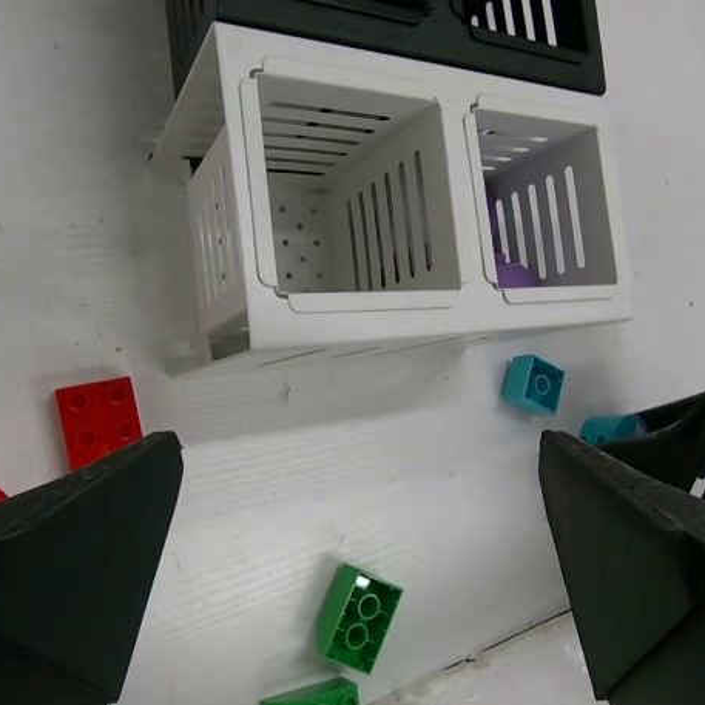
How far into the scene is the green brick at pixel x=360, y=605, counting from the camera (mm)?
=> About 328 millimetres.
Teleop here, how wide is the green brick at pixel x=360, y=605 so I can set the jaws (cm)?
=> About 3.7 centimetres.
